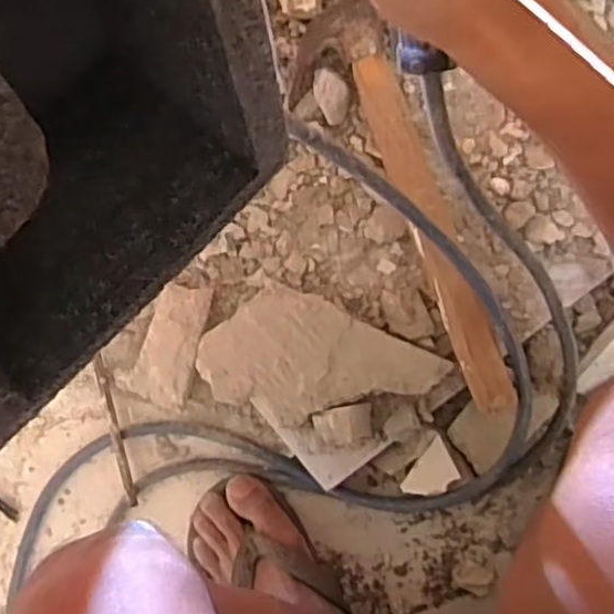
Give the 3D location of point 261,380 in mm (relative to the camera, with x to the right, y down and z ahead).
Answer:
(-32, 52, 523)

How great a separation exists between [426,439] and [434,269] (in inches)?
5.40

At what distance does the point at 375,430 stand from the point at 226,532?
0.145m

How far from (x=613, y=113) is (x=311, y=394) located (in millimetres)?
303

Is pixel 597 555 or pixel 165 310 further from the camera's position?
pixel 165 310

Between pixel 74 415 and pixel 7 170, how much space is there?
55.4 cm

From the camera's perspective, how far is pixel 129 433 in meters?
0.620

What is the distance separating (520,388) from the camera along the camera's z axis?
51.9cm

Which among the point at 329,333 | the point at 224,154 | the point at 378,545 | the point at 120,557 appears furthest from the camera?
the point at 378,545

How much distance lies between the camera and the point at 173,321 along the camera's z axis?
0.537 meters

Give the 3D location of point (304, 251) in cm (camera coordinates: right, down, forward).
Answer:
(-0.2, -4.1, 55.5)

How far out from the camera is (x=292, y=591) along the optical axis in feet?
1.818

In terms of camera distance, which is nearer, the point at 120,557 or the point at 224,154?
the point at 224,154

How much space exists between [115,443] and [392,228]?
286 millimetres

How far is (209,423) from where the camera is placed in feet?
2.003

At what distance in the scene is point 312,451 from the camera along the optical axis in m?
0.560

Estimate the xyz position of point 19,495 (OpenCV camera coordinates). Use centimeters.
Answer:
(-25.3, 16.5, 63.9)

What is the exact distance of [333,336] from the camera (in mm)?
517

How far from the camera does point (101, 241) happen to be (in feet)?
0.591

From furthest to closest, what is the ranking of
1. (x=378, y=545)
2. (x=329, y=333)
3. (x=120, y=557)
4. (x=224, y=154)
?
(x=378, y=545)
(x=329, y=333)
(x=120, y=557)
(x=224, y=154)

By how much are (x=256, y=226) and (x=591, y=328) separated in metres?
0.264

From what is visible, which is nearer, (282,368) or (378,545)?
(282,368)

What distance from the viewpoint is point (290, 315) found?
51.5 centimetres
